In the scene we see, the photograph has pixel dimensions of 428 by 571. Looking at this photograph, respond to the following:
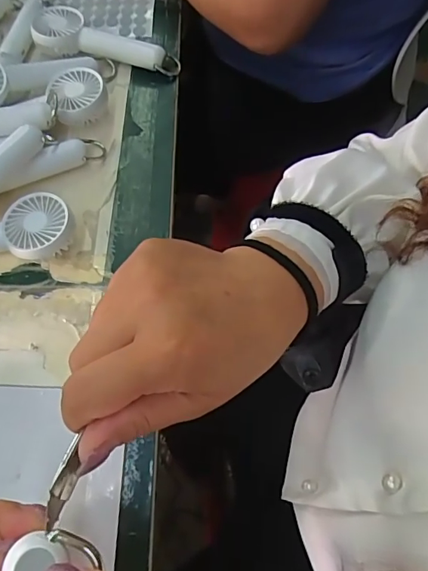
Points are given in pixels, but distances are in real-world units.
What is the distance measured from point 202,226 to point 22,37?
0.687 m

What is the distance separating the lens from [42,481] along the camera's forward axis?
306 millimetres

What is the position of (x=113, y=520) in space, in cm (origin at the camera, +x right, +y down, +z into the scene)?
(-6.5, 14.8, 29.5)

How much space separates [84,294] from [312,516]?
21.8 cm

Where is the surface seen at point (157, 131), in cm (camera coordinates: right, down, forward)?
(-5.7, -15.1, 43.1)

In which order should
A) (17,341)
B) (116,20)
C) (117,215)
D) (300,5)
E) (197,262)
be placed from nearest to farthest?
(197,262) → (17,341) → (117,215) → (300,5) → (116,20)

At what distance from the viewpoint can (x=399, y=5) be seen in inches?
20.39

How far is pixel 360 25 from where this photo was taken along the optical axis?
0.523m

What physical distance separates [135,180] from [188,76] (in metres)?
0.338

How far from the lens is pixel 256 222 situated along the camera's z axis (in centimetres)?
28.4

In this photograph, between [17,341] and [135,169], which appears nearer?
[17,341]

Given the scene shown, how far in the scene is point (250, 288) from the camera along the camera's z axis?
0.217 m

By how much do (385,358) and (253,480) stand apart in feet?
1.057

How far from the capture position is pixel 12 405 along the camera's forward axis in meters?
0.327

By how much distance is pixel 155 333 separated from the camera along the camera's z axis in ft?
0.600

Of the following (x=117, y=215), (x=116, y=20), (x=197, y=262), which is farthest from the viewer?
(x=116, y=20)

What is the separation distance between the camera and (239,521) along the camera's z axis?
1.640 ft

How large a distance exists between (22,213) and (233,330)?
0.238 metres

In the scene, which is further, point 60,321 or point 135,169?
point 135,169

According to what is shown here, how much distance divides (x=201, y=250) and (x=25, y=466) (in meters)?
0.205

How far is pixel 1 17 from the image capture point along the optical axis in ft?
1.628

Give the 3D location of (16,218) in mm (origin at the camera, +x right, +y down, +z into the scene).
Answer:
(-161, -54, 351)
